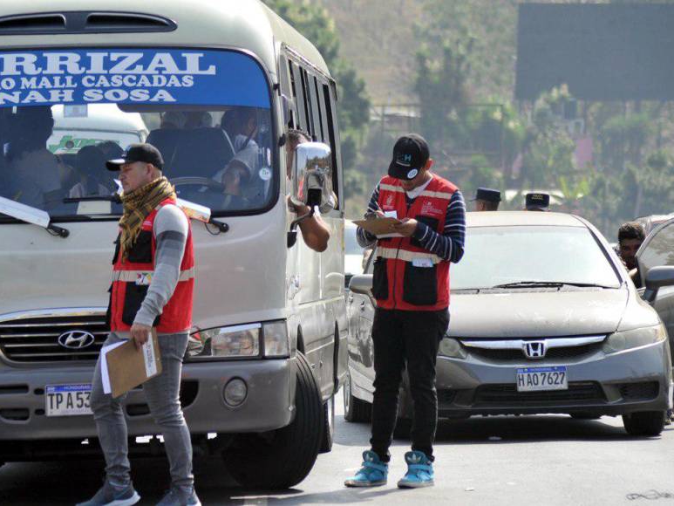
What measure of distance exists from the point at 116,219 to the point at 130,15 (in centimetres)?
127

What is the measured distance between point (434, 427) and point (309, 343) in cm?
97

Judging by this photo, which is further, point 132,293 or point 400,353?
point 400,353

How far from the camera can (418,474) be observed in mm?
17693

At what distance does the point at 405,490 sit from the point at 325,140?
16.8 feet

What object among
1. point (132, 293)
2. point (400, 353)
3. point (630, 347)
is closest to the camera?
point (132, 293)

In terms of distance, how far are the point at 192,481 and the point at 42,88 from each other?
7.47 feet

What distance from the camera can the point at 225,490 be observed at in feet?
59.5

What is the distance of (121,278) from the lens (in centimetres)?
1538

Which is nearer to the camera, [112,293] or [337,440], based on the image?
[112,293]

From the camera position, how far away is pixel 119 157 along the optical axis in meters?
16.6

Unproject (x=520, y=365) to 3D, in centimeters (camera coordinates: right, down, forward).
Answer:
(115, 70, 2157)

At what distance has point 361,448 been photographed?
22.1 m

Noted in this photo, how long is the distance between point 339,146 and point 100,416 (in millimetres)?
9182

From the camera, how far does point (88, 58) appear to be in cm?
1688

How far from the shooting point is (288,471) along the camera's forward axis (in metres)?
17.6

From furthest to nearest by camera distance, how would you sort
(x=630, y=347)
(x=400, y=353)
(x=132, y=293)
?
(x=630, y=347), (x=400, y=353), (x=132, y=293)

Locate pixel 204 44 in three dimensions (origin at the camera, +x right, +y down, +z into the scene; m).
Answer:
(-0.65, -1.03, 16.99)

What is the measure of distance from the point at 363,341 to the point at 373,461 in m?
6.24

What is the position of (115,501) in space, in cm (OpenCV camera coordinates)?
(-101, 113, 1571)

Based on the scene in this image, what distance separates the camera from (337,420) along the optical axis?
26.9m

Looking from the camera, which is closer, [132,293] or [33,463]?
[132,293]

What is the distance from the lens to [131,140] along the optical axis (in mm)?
16694
